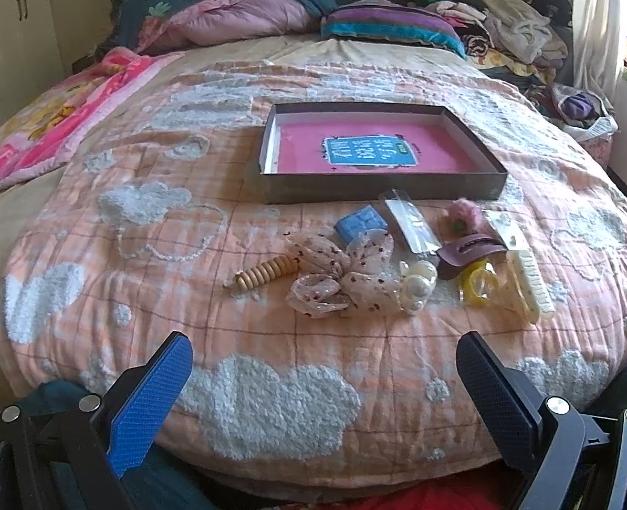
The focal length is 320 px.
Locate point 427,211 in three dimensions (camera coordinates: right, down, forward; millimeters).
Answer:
(129, -49, 349)

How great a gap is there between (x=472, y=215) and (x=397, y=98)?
0.398 meters

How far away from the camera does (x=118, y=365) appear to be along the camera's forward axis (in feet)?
0.780

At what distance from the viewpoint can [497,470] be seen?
268mm

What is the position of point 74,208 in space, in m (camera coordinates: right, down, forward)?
(-0.342, -0.063, 0.366)

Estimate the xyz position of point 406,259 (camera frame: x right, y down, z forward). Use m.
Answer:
(0.091, 0.005, 0.308)

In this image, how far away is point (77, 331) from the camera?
249 mm

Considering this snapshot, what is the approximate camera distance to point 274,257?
29.2 cm

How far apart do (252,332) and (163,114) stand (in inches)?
20.94

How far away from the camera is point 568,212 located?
0.354 metres

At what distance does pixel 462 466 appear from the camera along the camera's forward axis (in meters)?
0.239

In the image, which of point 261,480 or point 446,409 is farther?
point 261,480

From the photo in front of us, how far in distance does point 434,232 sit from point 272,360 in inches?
8.27

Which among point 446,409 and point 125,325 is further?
point 125,325

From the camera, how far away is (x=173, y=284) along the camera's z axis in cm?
28.4

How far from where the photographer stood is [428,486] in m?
0.261

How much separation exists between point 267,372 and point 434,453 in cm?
16.0

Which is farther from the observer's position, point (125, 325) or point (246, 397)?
point (125, 325)

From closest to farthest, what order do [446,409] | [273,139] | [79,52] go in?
[446,409] → [273,139] → [79,52]

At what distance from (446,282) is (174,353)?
0.258 m

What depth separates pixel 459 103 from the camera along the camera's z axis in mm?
616

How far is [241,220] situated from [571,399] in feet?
1.315

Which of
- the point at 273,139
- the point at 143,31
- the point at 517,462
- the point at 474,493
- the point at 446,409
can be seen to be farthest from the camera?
the point at 143,31
